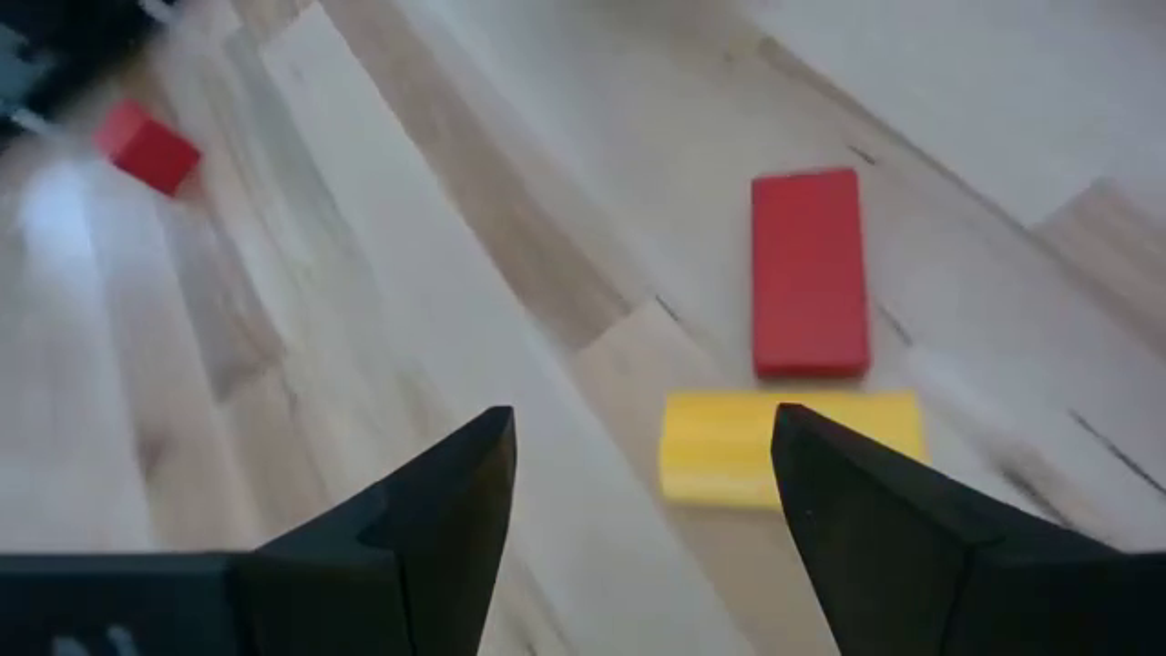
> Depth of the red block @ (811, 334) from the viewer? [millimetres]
I'd say 158 mm.
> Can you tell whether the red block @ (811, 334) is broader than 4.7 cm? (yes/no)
no
